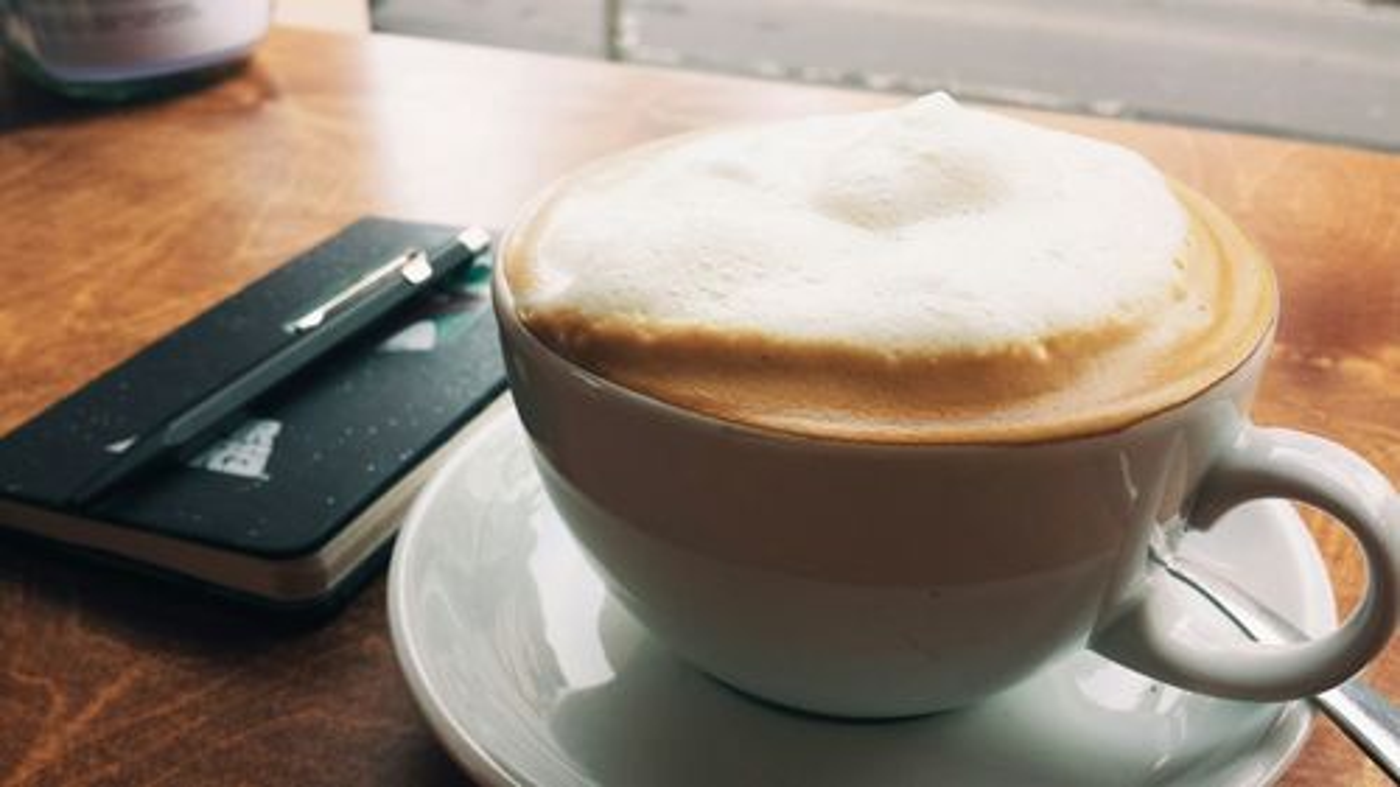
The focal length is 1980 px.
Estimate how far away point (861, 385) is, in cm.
26.4
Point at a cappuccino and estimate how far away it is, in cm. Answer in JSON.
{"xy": [891, 275], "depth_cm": 27.4}
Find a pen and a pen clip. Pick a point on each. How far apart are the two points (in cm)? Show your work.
Pen: pixel (289, 357), depth ≈ 36.5 cm
Pen clip: pixel (362, 287), depth ≈ 39.3 cm
Gap across the image ≈ 1.7 cm
Depth gap = 39.3 - 36.5 = 2.8 cm
Total distance = sqrt(gap across the image^2 + depth gap^2) = sqrt(1.7^2 + 2.8^2) = 3.3 cm
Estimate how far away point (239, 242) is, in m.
0.46
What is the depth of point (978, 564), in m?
0.27
